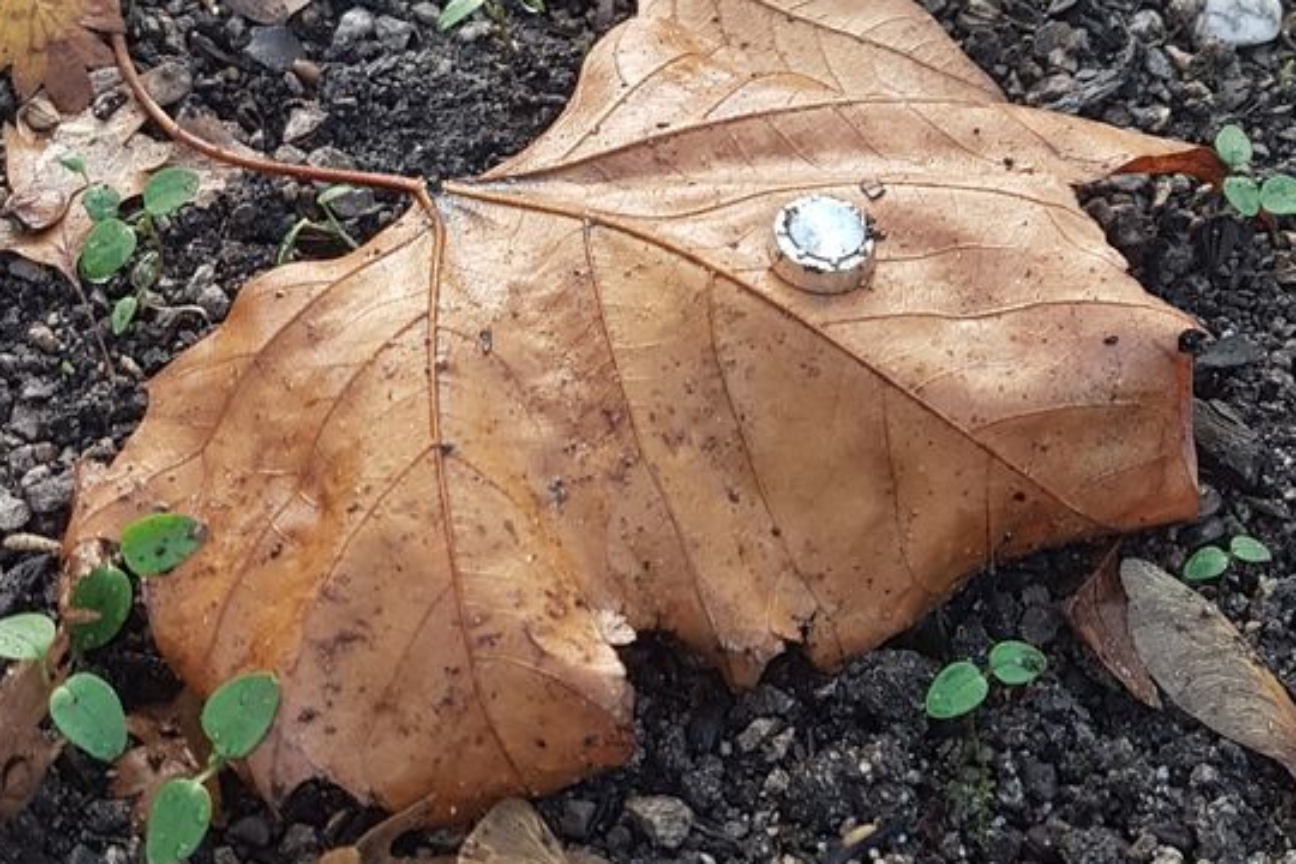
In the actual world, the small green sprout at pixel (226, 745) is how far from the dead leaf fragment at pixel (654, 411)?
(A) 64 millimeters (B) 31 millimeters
A
